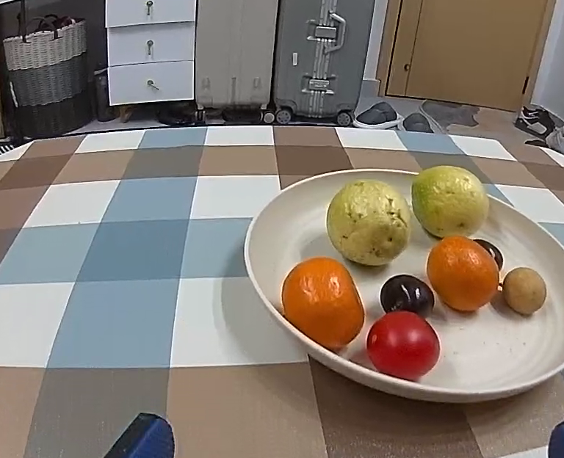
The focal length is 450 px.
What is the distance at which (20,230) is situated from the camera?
326 millimetres

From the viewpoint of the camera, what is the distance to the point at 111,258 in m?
0.300

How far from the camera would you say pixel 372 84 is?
2373 mm

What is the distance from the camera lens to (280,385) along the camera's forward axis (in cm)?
21.5

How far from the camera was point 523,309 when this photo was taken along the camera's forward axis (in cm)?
24.8

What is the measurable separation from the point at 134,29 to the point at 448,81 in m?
1.690

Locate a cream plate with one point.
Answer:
(521, 375)

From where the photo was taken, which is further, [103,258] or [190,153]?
[190,153]

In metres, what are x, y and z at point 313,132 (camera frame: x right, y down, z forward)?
(0.033, -0.111, 0.509)

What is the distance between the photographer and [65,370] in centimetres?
21.5

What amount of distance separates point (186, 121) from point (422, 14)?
52.93 inches

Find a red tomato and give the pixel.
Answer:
(403, 346)

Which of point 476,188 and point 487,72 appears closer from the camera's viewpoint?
point 476,188

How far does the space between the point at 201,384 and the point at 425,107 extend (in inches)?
93.53

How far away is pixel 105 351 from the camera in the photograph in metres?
0.228

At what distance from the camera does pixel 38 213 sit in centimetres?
35.0

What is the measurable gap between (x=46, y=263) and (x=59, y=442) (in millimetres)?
150

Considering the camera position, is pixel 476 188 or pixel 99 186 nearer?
pixel 476 188

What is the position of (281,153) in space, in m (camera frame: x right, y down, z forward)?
(-0.002, -0.076, 0.452)
